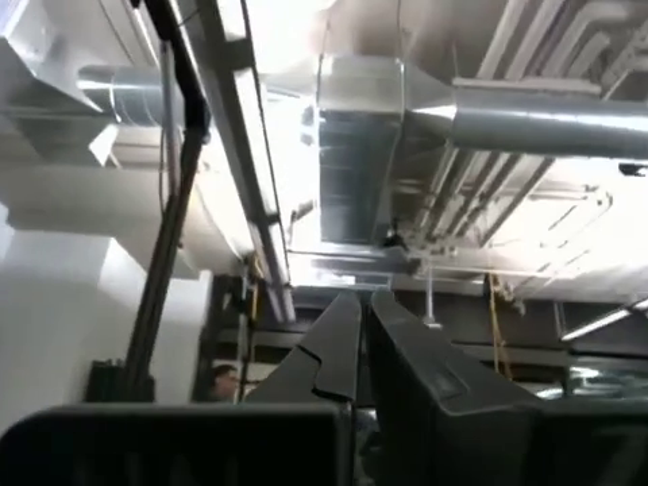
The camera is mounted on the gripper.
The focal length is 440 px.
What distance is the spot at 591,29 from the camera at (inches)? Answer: 74.6 in
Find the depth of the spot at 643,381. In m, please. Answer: 3.847 m
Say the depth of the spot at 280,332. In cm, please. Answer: 377.0 cm
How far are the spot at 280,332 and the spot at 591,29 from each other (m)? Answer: 2.988 m
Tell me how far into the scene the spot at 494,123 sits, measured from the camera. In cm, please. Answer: 203.6 cm
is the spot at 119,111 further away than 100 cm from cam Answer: Yes
